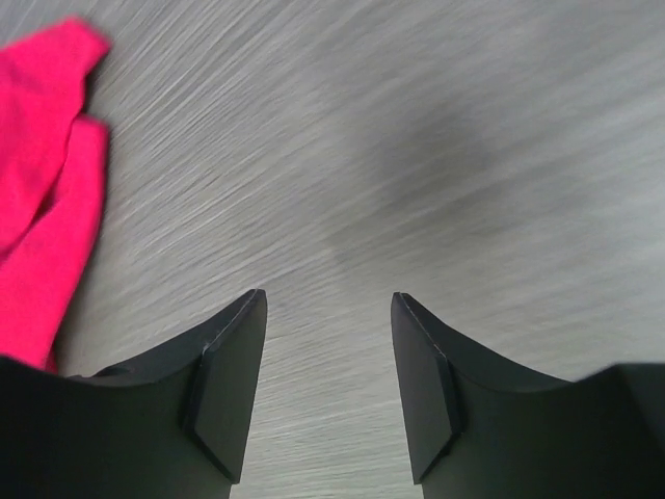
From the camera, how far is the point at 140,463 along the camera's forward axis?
0.198ft

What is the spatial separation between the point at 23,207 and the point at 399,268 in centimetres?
25.9

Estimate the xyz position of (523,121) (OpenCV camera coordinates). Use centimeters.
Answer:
(7.3, -4.9, 15.5)

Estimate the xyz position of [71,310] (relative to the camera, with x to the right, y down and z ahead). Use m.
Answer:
(-0.202, 0.047, 0.310)

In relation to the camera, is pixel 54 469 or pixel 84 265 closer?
pixel 54 469

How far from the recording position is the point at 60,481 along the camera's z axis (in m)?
0.044

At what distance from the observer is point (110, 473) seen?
54 millimetres

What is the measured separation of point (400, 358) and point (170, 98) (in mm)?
186

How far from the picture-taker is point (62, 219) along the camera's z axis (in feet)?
0.855

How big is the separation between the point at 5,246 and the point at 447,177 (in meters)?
0.308

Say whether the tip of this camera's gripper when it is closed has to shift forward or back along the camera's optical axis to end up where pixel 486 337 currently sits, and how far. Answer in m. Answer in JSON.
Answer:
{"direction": "forward", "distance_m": 0.032}

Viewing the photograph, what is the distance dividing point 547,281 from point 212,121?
7.02 inches

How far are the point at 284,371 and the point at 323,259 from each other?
7.6 centimetres

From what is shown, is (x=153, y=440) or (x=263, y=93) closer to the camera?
(x=153, y=440)

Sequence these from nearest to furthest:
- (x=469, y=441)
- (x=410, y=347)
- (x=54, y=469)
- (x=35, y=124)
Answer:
1. (x=54, y=469)
2. (x=469, y=441)
3. (x=410, y=347)
4. (x=35, y=124)

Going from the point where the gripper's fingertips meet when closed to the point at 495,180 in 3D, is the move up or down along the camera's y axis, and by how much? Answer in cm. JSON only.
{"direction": "up", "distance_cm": 4.6}

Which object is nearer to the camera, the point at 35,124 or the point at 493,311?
the point at 493,311

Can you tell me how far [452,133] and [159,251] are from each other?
18.7 centimetres

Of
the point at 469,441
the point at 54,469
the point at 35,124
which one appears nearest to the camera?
the point at 54,469

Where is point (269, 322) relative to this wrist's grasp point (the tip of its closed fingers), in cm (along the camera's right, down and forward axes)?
(-3.4, 2.4, 8.2)

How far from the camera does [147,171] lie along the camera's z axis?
0.242 m

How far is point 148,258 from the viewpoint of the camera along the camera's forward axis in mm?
260

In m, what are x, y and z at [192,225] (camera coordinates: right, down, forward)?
(-0.083, -0.014, 0.238)

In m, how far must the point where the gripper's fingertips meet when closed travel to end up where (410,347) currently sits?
0.045

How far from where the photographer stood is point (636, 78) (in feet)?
0.454

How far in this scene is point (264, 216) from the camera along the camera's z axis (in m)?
0.215

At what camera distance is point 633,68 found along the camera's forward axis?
138mm
